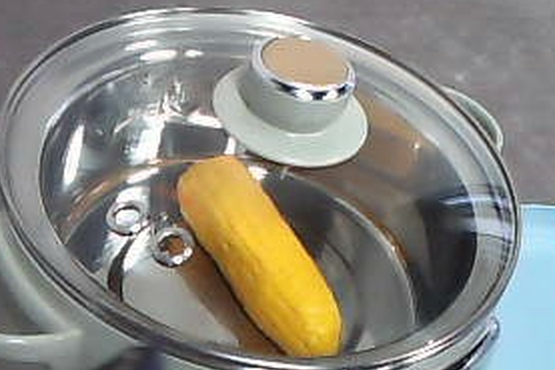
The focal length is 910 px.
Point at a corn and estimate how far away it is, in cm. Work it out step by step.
Position in the image: (255, 255)
Edge pixels: (227, 285), (297, 238)
Size in pixels = sqrt((297 - 227)^2 + (285 - 238)^2) = 84 px
True size: about 4.3 cm
Depth = focal length * true size / size in pixels = 910 * 4.3 / 84 = 46.6 cm
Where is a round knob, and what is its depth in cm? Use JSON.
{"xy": [293, 83], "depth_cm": 38.0}
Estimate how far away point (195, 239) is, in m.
0.49
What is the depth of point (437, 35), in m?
0.82
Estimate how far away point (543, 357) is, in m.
0.56
